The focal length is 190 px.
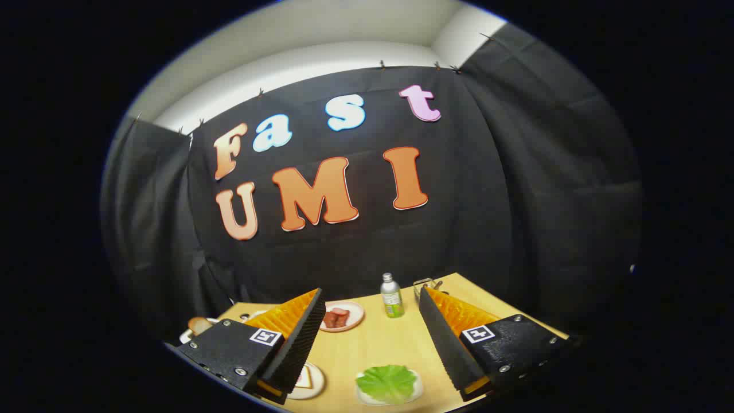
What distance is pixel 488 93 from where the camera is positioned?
26.68 inches

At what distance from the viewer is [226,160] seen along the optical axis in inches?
31.29

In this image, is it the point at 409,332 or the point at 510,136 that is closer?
the point at 409,332

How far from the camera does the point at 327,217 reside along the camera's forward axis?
2.595 ft

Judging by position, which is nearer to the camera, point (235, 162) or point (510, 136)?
point (510, 136)

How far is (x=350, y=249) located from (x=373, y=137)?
585mm

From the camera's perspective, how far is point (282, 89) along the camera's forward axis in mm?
792

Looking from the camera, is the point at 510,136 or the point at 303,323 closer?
the point at 303,323

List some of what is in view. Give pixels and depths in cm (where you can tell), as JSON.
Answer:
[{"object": "wooden table", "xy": [378, 343], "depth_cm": 40.4}, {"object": "small white tray", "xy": [416, 392]}, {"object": "toaster", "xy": [187, 335]}, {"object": "small clear container", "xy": [424, 284]}, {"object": "leafy greens", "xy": [387, 381]}, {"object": "green label", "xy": [391, 296], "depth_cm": 51.9}]

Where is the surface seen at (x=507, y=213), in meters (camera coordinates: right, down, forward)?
(0.684, -0.003, 0.772)

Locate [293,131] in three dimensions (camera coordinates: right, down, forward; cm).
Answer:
(-38.5, -47.2, 79.0)

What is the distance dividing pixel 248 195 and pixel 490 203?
1188mm

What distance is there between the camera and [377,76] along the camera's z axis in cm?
80.2

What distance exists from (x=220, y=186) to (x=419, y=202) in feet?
3.51

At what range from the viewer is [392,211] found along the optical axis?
0.79 m

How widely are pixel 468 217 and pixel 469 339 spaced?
2.751 feet

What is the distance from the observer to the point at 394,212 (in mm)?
794

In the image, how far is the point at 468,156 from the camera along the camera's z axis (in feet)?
2.59
